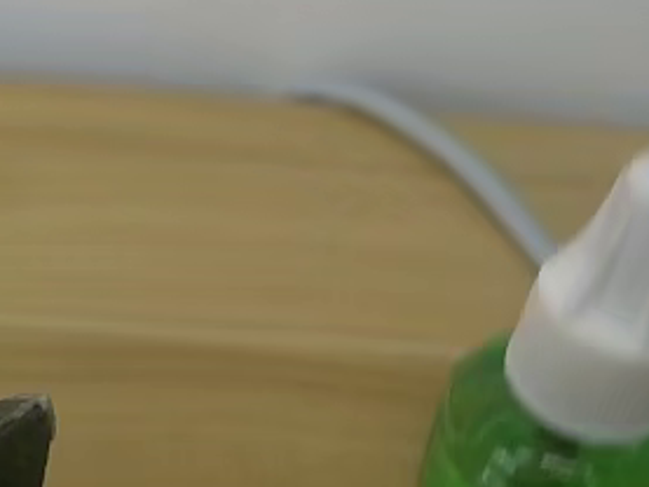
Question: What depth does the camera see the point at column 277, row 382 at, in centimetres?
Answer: Close to 19.1cm.

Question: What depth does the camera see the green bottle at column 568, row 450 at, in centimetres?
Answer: Close to 13.9cm.

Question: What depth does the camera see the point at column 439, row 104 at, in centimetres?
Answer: Close to 29.9cm.

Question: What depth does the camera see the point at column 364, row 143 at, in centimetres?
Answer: Close to 27.4cm.

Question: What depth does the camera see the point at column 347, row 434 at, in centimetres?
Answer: Close to 18.0cm.

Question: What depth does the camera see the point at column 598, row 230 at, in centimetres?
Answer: Close to 12.7cm.

